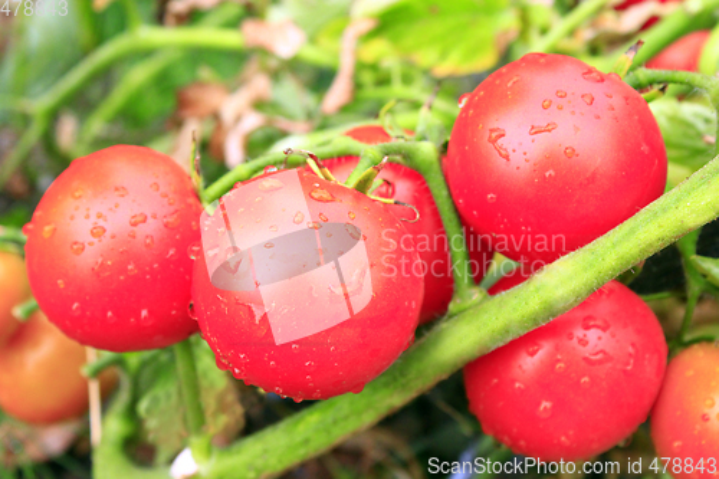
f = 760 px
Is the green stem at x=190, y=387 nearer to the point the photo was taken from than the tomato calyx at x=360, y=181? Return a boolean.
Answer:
false
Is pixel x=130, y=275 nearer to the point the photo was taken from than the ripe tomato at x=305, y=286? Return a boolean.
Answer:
false
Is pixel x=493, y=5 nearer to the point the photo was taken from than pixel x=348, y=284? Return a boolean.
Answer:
false
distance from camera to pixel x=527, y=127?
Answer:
approximately 19.6 cm
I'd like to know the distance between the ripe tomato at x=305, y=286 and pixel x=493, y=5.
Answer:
approximately 23.0 cm
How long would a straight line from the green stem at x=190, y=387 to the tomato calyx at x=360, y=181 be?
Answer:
approximately 10.0 cm
